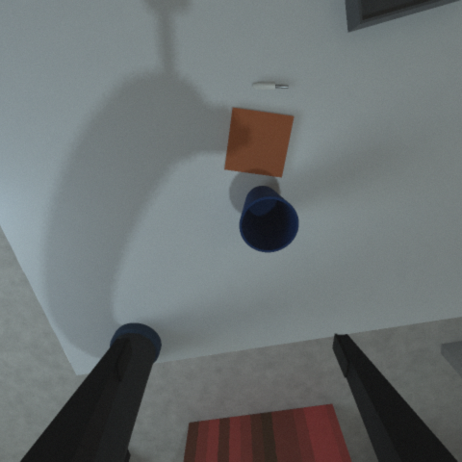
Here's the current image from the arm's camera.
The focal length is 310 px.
gripper line-up move for the plug: Right 5.3 cm, up 11.2 cm.
range to the plug: 40.0 cm.
fingertips to the tile: Right 4.2 cm, up 4.2 cm, forward 33.3 cm.
the cup left/right of gripper: Right.
fingertip distance (pixel (75, 106)): 41.7 cm.
TCP lateral offset to pixel (276, 180): Right 7.2 cm.
lateral move to align with pixel (121, 268): Left 17.7 cm.
TCP approach distance the cup: 31.0 cm.
